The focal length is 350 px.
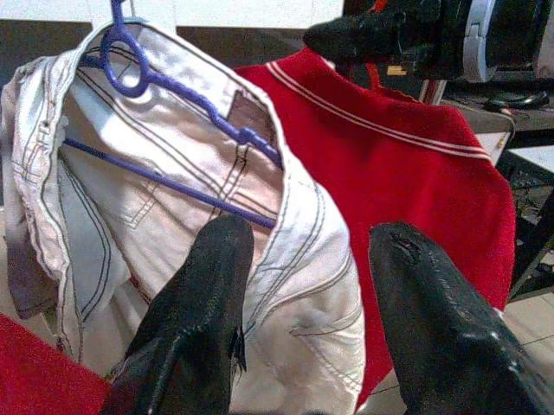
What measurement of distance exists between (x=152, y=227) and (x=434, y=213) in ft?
0.838

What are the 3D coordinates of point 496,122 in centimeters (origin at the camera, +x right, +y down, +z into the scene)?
(57.7, -22.5, 94.3)

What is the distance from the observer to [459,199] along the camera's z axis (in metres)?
0.326

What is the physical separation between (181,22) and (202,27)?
37mm

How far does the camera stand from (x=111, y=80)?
233 millimetres

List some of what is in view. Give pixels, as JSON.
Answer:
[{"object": "purple hanger", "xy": [175, 86]}]

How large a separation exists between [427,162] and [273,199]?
0.168 m

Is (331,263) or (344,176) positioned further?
(344,176)

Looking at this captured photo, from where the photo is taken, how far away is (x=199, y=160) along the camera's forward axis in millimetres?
247

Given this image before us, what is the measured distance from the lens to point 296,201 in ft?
0.668

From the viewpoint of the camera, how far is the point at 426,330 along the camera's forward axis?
2.63 inches

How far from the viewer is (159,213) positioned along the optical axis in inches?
10.78

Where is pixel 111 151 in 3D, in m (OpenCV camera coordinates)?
(-0.122, -0.040, 0.257)

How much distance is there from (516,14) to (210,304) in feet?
0.744

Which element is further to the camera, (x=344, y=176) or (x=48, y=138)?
(x=344, y=176)

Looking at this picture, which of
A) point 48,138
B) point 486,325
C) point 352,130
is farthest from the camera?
point 352,130

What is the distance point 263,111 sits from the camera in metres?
0.223

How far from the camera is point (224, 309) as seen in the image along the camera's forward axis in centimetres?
6.8
